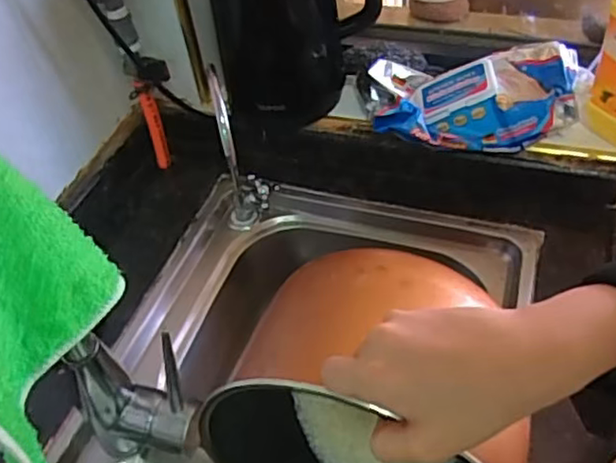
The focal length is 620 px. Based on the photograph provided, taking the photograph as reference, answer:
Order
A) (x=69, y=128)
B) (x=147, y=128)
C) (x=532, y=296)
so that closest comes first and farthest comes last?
(x=532, y=296), (x=69, y=128), (x=147, y=128)

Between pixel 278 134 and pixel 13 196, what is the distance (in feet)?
1.645

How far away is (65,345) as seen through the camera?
0.328m

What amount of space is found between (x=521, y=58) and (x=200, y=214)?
16.91 inches

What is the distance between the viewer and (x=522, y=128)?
2.210ft

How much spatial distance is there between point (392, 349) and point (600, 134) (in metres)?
0.477

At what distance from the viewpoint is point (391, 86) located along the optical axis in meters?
0.751

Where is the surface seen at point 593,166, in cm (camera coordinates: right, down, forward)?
(31.9, -7.3, 67.8)

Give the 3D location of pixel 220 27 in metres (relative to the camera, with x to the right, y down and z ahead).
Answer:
(-0.111, -0.260, 0.759)

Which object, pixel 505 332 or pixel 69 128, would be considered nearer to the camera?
pixel 505 332

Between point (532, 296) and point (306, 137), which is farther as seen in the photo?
point (306, 137)

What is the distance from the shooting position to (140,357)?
67.5 cm

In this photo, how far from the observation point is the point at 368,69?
29.35 inches

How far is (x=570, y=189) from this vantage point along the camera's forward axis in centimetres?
69.6

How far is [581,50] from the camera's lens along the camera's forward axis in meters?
0.737

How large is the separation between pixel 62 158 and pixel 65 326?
445 mm

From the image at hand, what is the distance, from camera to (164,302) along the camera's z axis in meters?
0.695

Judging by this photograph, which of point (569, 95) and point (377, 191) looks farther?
point (377, 191)

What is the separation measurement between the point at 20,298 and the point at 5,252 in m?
0.025

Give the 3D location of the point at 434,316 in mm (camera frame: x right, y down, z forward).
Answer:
(69, 45, 340)

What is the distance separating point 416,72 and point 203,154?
12.26 inches

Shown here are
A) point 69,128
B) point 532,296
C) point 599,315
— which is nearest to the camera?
point 599,315

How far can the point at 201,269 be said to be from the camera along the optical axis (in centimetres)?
72.2
